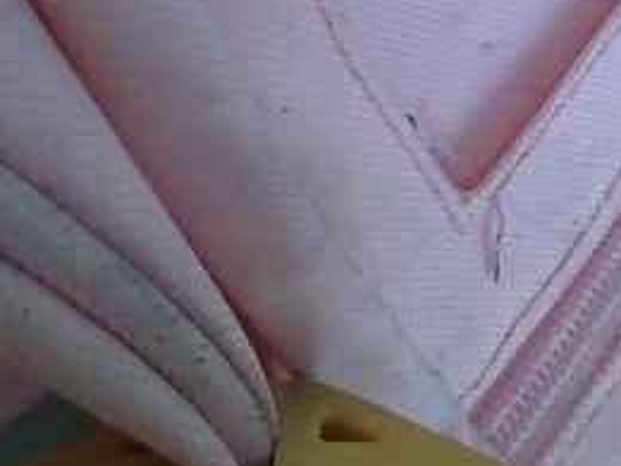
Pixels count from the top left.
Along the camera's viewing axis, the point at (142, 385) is 0.071 m out.
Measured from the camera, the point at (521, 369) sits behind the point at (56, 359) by 0.057 m.
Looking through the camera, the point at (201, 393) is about 0.075 m away.
